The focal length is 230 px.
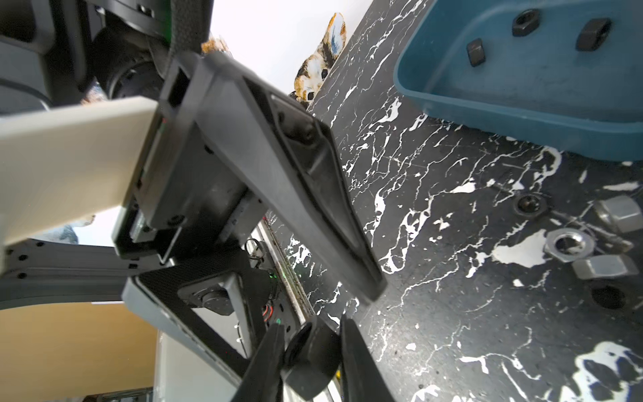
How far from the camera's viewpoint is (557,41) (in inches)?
8.75

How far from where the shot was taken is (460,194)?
0.794 feet

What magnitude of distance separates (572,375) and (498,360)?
4.1cm

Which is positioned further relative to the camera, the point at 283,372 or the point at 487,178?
the point at 487,178

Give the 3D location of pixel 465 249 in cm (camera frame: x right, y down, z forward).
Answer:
(15.3, 4.3, 22.3)

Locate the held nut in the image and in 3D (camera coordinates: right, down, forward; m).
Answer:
(310, 358), at (-0.001, 0.045, 0.070)

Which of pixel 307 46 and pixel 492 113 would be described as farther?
pixel 307 46

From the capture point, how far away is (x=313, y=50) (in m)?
0.557

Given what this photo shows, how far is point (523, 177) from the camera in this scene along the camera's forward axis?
209 millimetres

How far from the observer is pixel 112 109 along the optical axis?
72 millimetres

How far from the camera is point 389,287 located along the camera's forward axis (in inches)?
10.42

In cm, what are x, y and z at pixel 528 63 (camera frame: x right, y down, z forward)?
(22.6, -13.7, 23.4)

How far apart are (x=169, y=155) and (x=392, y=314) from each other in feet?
0.848

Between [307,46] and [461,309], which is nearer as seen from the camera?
[461,309]

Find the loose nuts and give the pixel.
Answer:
[568,244]

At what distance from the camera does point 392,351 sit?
0.241m

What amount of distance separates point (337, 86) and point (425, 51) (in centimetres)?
21.7

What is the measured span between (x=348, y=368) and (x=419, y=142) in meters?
0.293

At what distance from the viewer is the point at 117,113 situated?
0.072 metres
